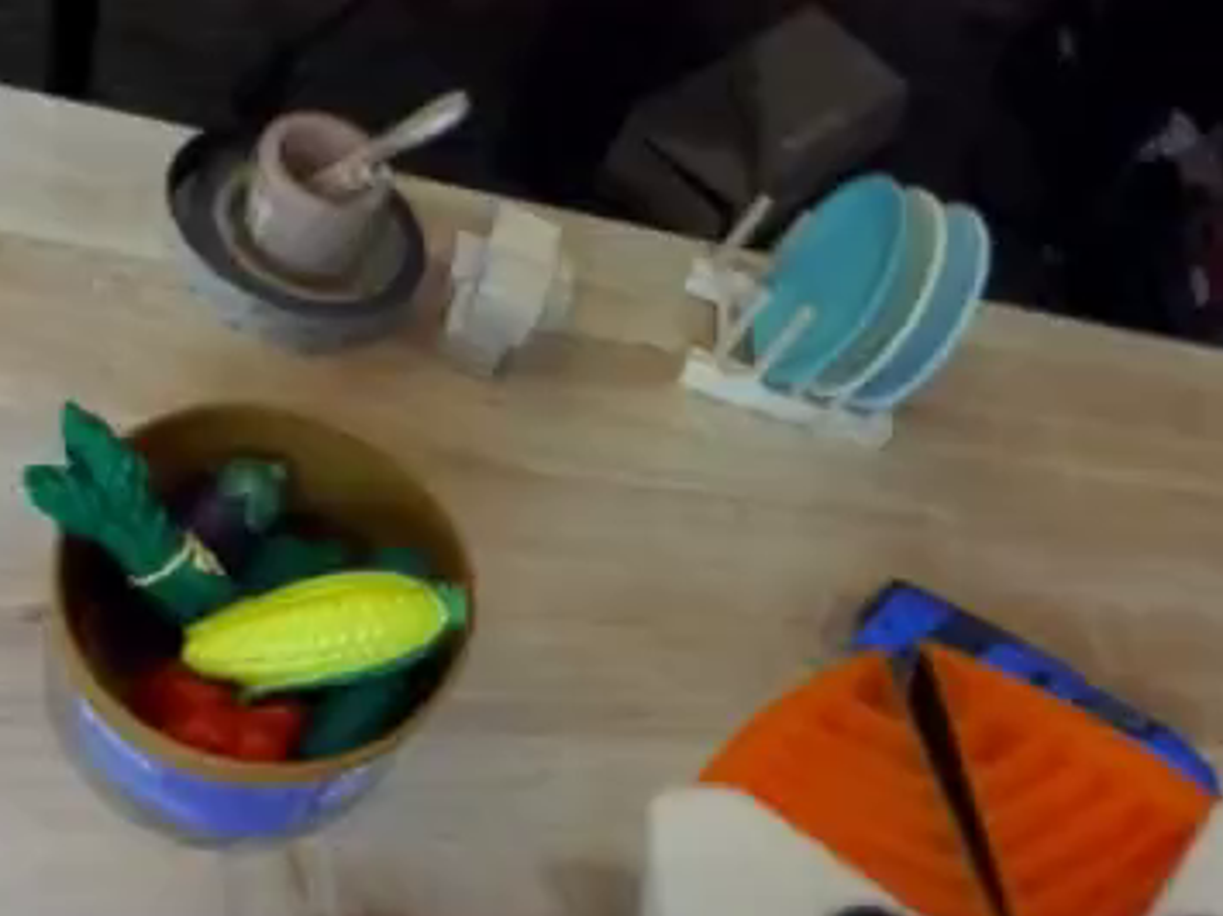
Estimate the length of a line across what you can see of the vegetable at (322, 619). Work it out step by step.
Real size ≈ 3.6 cm
Edge pixels: (312, 579), (338, 682)
Size in pixels = √((338 - 312)² + (682 - 579)²) = 106 px
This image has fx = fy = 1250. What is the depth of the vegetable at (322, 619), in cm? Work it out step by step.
Depth = focal length · real size / size in pixels = 1250 · 3.6 / 106 = 42.5 cm
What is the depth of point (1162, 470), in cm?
81.3
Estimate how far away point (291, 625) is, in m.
0.409
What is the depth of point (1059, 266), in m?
2.543
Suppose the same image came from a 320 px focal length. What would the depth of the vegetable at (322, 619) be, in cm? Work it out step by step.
Depth = focal length · real size / size in pixels = 320 · 3.6 / 106 = 10.9 cm
